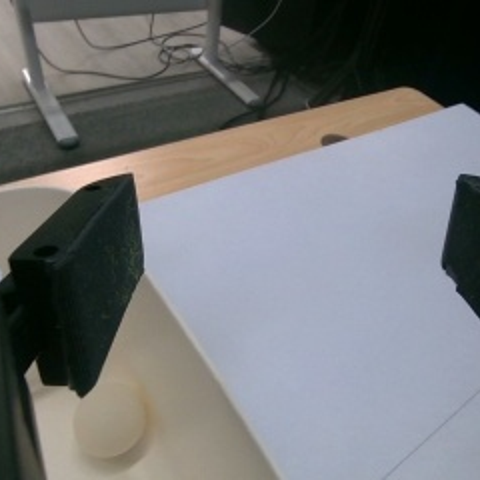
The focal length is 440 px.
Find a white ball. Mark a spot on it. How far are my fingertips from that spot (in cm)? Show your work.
Where the fingertips would meet: pixel (284, 221), depth ≈ 10.8 cm
White ball: pixel (111, 421), depth ≈ 26.5 cm
Forward = object depth - fingertip depth = 26.5 - 10.8 = 15.7 cm
Right of the fingertips ≈ -10.0 cm
Down from the fingertips ≈ 11.6 cm
Straight-line distance = √(forward² + right² + down²) = √(15.7² + (-10.0)² + 11.6²) = 21.9 cm
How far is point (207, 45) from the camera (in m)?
2.037
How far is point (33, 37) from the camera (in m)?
1.551
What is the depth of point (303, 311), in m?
0.355
